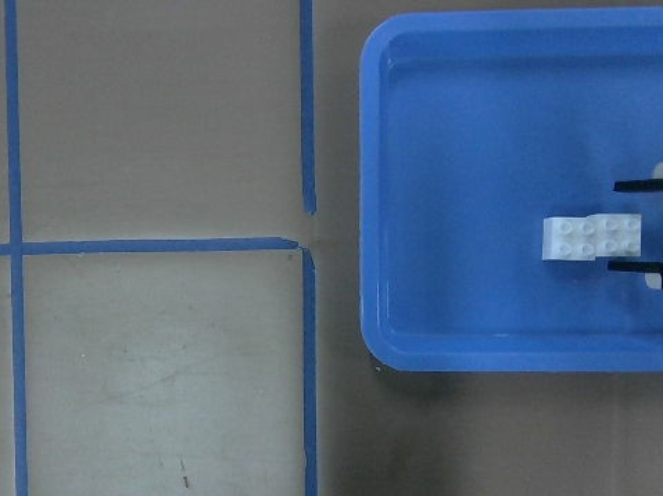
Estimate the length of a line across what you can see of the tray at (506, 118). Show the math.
Real span ≈ 26.2 cm
Opposite edges: (523, 11), (523, 369)
Span in the image = 369 - 11 = 358 px
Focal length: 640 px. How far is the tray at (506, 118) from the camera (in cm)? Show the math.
Distance from the camera = focal length * real span / span in the image = 640 * 26.2 / 358 = 46.8 cm
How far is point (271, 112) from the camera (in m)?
0.516
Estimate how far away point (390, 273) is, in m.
0.512
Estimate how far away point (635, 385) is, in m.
0.503
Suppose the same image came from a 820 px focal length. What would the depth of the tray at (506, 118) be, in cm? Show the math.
Distance from the camera = focal length * real span / span in the image = 820 * 26.2 / 358 = 60.0 cm
